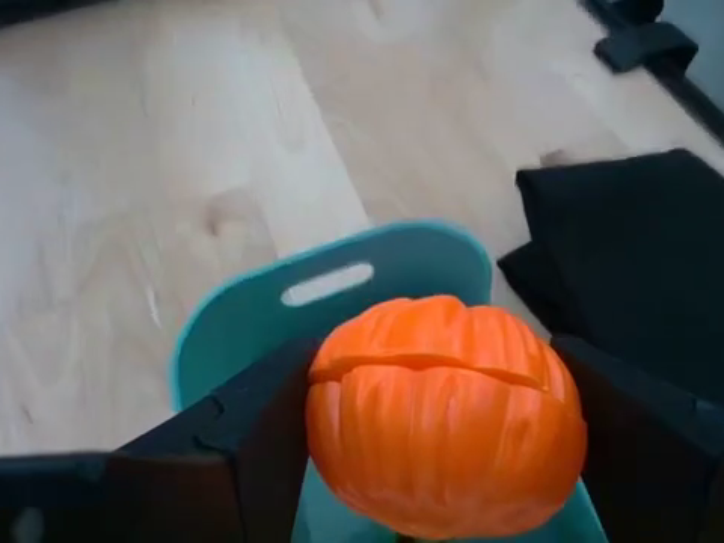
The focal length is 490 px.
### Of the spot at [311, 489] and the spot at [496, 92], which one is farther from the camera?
spot at [496, 92]

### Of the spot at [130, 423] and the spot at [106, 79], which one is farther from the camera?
spot at [106, 79]

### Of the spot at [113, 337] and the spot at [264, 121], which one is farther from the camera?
spot at [264, 121]

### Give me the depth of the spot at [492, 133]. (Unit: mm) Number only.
253

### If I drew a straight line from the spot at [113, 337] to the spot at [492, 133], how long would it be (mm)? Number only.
206

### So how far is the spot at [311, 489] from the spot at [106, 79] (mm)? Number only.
272

